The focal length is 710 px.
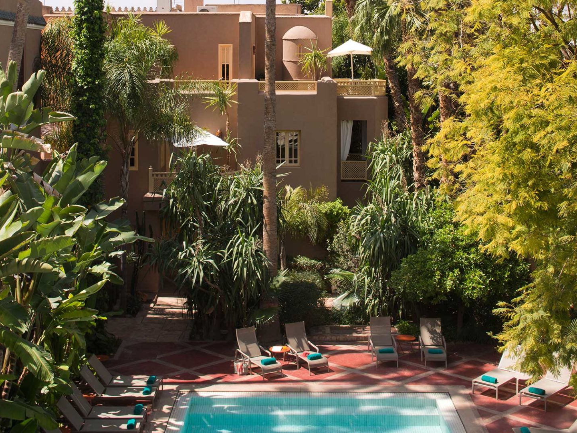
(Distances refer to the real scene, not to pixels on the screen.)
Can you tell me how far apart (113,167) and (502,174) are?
15540 millimetres

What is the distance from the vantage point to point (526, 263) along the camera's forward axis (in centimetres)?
1732

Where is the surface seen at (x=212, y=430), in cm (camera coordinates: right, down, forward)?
(-141, 399, 1329)

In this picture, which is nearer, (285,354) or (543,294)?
(543,294)

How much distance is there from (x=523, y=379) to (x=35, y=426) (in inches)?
371

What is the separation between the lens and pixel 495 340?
17.9 metres

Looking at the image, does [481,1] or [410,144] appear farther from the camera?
[410,144]

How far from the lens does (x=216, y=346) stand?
1789 centimetres

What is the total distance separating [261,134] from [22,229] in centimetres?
1531

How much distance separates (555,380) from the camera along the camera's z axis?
1424 cm

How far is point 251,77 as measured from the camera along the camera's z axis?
80.4 ft

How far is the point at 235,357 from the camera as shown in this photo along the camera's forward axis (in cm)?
1660

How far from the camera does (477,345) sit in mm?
17818

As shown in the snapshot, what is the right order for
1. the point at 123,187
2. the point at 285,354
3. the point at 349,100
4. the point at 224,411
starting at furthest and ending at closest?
1. the point at 349,100
2. the point at 123,187
3. the point at 285,354
4. the point at 224,411

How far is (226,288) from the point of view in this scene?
17.5 meters

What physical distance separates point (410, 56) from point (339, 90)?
8.40 metres

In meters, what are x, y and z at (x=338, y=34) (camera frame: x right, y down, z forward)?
(2.32, -8.44, 33.09)

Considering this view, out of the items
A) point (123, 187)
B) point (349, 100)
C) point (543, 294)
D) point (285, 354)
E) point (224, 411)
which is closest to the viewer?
point (543, 294)

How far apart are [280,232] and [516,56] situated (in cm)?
951

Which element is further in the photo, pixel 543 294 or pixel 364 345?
pixel 364 345

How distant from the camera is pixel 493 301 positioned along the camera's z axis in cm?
1758

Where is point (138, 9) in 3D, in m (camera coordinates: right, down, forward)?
(-5.83, -8.03, 27.72)

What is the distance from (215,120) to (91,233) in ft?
41.0
